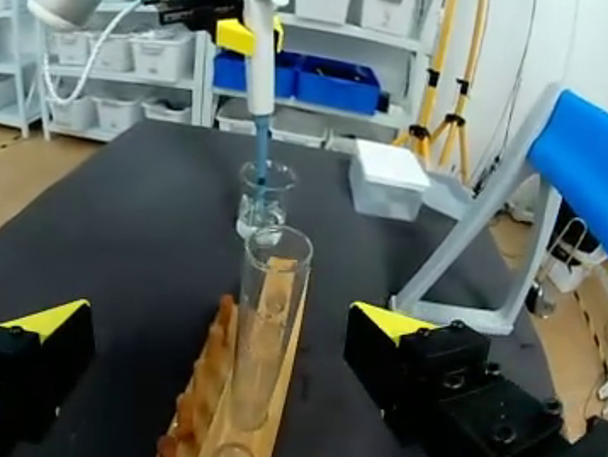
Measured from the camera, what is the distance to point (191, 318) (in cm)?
31.9

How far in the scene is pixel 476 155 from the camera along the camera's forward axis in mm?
2351

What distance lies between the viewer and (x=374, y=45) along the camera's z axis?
202.1 centimetres

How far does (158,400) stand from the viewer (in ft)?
0.804

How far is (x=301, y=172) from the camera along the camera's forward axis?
0.598 m

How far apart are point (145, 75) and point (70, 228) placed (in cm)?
159.9

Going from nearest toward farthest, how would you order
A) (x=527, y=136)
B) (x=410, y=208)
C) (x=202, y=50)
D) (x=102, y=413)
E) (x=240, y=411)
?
(x=240, y=411) → (x=102, y=413) → (x=527, y=136) → (x=410, y=208) → (x=202, y=50)

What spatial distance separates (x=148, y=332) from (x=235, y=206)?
0.233 metres

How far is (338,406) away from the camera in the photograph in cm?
27.8

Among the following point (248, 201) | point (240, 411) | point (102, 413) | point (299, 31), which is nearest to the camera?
point (240, 411)

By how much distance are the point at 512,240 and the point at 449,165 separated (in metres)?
0.684

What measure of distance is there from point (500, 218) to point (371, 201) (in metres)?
2.265

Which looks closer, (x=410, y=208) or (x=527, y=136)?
(x=527, y=136)

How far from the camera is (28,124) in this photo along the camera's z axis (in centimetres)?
196.1

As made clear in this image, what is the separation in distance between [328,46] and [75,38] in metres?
1.604

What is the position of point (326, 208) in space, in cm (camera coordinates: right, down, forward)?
(3.4, -2.9, 52.2)

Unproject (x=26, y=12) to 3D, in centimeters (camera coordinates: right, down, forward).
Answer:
(-196.6, -156.3, 166.6)

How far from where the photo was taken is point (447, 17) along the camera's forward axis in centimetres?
134.8

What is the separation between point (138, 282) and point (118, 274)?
2.6 cm

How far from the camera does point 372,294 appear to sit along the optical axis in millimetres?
395

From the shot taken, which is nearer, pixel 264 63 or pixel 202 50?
pixel 264 63

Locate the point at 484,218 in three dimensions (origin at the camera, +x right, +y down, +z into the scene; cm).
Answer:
(16.2, -0.4, 29.0)

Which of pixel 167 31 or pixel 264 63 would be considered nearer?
pixel 264 63
